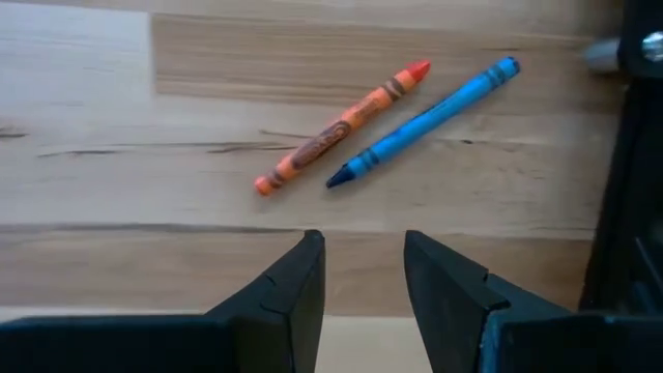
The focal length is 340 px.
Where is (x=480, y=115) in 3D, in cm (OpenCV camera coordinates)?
(6.2, -3.1, 14.6)

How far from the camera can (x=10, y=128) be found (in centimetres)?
13.9

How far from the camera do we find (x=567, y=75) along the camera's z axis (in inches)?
5.66

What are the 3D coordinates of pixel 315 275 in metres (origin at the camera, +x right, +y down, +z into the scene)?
(-0.005, 0.021, 0.079)

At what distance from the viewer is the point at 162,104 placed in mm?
139

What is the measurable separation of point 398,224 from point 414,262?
6.2 centimetres

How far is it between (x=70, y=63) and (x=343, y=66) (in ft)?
0.362

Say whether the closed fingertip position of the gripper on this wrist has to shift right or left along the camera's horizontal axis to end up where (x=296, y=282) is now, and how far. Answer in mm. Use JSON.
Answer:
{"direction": "left", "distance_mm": 19}

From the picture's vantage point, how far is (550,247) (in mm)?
161

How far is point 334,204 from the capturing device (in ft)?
0.499

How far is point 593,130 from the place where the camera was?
0.491 feet

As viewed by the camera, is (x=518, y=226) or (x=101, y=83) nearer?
(x=101, y=83)

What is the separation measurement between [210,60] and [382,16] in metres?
0.072

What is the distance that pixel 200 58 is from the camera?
0.446 ft

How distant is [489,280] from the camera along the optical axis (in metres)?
0.072

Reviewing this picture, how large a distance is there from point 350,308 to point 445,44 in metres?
0.127

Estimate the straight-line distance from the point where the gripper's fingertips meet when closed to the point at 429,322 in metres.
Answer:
0.032

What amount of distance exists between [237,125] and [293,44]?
0.041 meters

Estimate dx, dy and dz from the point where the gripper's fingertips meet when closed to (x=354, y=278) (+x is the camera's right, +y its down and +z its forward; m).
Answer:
(-0.002, 0.025, 0.051)

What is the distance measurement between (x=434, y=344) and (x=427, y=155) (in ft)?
0.284

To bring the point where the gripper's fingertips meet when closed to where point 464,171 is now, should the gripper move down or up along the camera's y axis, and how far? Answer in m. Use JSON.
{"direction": "up", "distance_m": 0.025}

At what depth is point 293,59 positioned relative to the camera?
0.138 m

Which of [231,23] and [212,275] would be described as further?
[212,275]

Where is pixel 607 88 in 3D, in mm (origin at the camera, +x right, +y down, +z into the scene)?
(118, -43, 146)
